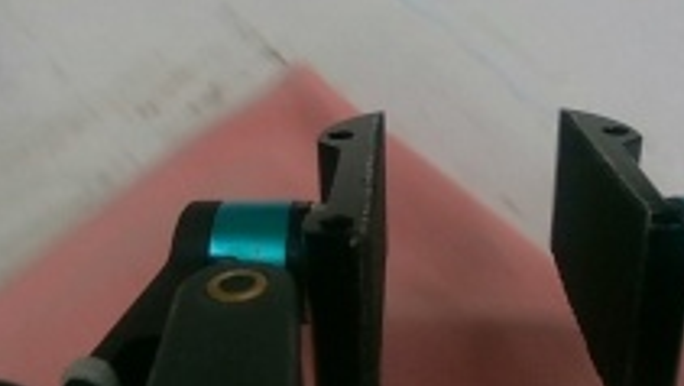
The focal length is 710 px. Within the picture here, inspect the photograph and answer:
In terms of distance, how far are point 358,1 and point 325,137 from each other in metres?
0.107

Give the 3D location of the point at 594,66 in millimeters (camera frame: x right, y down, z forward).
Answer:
(67, -34, 182)

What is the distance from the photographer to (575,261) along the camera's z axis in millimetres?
105

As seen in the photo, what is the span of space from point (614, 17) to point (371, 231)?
5.34 inches

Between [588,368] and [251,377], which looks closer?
[251,377]

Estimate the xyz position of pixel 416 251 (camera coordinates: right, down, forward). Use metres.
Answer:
(0.017, 0.013, 0.161)

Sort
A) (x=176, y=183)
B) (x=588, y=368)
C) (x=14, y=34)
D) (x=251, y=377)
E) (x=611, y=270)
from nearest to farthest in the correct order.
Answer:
(x=251, y=377), (x=611, y=270), (x=588, y=368), (x=176, y=183), (x=14, y=34)

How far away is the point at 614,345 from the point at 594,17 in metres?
0.127

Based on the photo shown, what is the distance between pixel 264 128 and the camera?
18.1 cm

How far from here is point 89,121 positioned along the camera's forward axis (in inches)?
7.43

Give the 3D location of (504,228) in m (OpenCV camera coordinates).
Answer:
(0.038, 0.008, 0.163)

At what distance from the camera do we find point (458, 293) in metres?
0.156

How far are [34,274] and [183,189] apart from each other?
1.50 inches

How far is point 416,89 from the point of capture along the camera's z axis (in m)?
0.184

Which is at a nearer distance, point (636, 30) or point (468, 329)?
point (468, 329)

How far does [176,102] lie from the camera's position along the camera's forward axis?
0.620 ft

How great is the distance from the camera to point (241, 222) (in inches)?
3.42

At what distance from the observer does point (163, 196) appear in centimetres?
17.5

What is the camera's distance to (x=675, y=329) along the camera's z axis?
81 millimetres

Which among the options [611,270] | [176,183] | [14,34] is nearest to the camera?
[611,270]

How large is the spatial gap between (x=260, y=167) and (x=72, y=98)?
0.057 m

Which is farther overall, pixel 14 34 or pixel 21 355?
pixel 14 34
